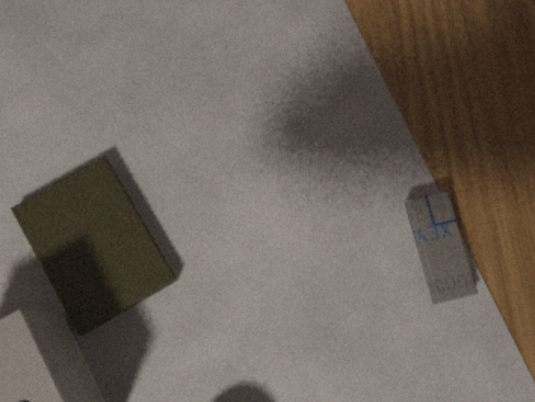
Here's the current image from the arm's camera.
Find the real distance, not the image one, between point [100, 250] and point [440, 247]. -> 17.7 cm
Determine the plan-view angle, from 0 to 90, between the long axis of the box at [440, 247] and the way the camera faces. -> 17°
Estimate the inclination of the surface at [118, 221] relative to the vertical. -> 90°
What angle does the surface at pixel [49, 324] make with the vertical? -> 0°
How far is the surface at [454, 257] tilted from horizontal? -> 0°
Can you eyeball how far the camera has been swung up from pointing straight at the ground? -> 14°
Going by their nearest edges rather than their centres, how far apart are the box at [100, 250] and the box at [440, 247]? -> 12.9 cm
